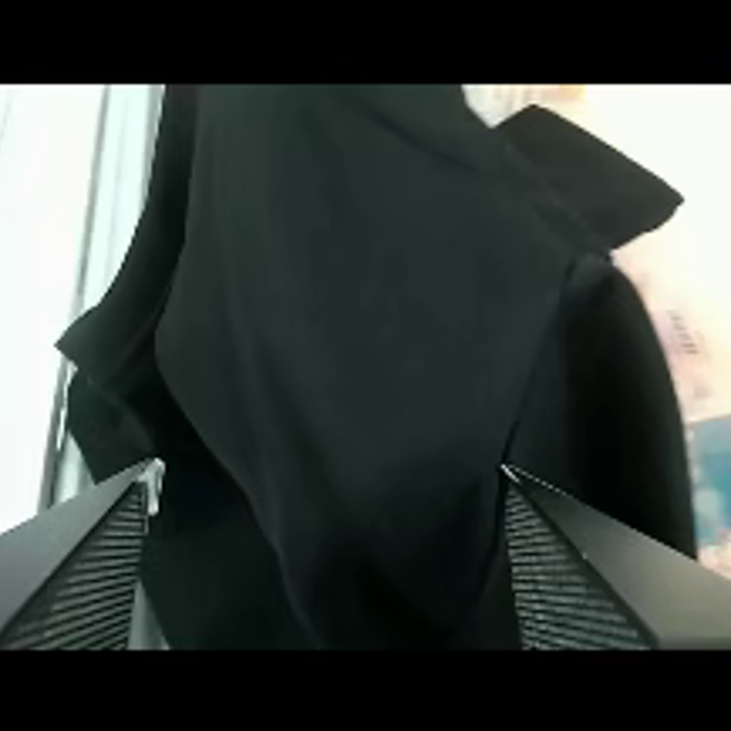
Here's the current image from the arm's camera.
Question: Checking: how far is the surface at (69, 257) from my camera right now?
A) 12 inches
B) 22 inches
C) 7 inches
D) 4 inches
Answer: B

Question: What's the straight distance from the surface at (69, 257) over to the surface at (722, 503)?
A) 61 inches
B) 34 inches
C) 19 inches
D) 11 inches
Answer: C

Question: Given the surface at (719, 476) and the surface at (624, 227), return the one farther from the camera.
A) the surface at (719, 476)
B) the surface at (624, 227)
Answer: B

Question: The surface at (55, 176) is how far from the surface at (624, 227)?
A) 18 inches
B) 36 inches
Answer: A

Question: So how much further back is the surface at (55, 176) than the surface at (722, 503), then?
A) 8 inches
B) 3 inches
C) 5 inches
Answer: C

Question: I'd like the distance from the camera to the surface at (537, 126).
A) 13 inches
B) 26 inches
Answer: B

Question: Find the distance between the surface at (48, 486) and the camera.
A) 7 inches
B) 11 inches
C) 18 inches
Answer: C

